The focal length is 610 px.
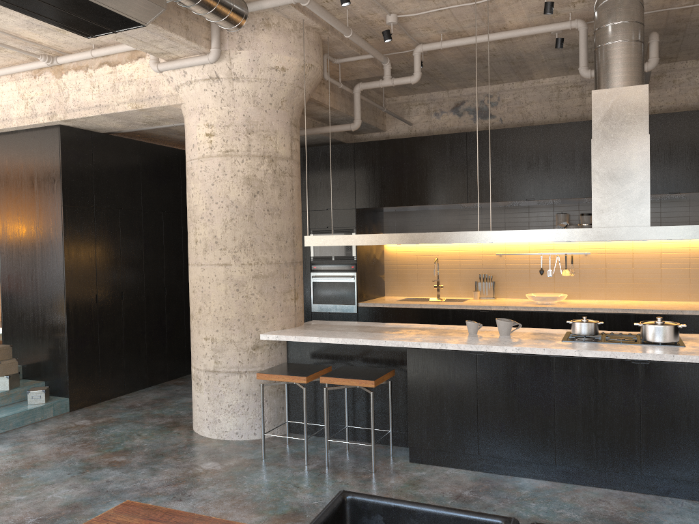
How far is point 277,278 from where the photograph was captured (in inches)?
214

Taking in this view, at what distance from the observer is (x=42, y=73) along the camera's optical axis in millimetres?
6174

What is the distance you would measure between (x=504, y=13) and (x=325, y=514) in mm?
4846

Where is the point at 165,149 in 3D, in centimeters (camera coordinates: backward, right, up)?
(-776, -236, 145)

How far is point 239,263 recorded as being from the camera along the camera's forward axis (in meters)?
5.30

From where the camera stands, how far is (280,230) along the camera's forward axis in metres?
5.45

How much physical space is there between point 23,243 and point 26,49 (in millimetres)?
2035

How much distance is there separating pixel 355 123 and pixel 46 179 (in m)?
3.33

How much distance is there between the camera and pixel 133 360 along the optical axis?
7.22m

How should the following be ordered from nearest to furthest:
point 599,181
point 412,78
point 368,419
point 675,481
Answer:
point 675,481, point 599,181, point 368,419, point 412,78

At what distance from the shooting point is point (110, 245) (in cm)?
690

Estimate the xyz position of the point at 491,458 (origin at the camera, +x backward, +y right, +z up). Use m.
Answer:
(-4.46, 1.04, -1.45)

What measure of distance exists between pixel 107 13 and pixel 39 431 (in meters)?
4.09

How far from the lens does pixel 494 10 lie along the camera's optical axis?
17.9 ft

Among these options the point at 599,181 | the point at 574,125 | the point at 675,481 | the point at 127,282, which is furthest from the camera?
the point at 127,282

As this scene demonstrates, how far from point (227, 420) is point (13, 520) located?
6.09ft

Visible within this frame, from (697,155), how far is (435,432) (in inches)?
162

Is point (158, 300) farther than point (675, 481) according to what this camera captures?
Yes

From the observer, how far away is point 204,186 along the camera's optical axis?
536cm

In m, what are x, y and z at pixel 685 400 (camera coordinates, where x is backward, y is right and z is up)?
(-3.92, 2.18, -0.90)

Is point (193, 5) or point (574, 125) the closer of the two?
point (193, 5)

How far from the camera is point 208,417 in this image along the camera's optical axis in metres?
5.43

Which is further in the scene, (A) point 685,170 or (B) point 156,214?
(B) point 156,214
